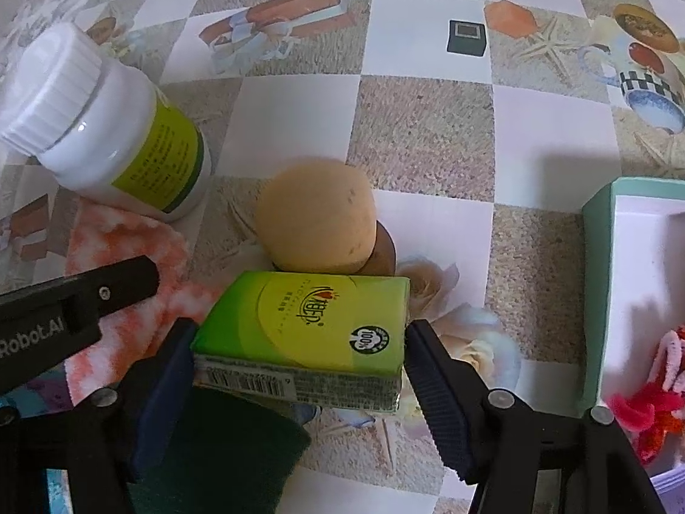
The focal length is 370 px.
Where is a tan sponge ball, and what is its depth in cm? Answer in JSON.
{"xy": [316, 211], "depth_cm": 14.2}
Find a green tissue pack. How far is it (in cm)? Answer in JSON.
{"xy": [296, 337], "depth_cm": 10.1}
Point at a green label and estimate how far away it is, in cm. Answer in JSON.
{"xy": [161, 176], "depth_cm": 14.8}
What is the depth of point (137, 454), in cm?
6.1
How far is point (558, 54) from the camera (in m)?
0.14
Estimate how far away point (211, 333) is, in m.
0.11
